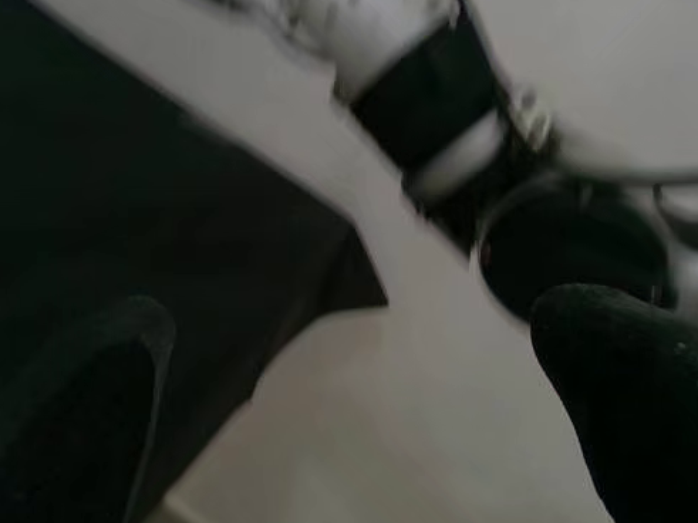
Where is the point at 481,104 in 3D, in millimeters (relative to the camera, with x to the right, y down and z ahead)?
(50, -60, 221)

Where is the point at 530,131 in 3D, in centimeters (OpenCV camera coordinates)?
(7.0, -5.0, 22.4)

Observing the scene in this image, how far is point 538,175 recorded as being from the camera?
0.22 m

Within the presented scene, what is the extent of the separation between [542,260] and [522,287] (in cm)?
1.4

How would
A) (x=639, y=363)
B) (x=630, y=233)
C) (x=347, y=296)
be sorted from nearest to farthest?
(x=639, y=363)
(x=630, y=233)
(x=347, y=296)

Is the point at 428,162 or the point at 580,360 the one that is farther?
the point at 428,162

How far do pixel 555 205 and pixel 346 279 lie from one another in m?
0.33

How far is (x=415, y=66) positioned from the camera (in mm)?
215

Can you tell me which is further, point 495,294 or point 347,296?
point 347,296

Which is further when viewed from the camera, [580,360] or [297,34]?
[297,34]

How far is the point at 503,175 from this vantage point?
226mm

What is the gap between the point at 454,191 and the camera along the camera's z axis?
0.23m

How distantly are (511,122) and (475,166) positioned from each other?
2.2 cm

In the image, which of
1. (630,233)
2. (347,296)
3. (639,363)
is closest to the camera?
(639,363)

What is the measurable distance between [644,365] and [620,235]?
150 millimetres

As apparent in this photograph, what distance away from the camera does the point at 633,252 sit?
0.22m

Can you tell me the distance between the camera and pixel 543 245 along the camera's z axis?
0.22m

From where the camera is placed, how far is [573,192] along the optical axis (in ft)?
0.70

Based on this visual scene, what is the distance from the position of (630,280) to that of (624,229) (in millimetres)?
20

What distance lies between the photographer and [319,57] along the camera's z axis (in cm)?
22.9

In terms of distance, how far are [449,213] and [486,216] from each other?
0.02 metres

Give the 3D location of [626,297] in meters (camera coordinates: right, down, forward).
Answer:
(0.043, 0.006, 0.092)

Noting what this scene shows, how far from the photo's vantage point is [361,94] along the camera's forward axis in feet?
0.74
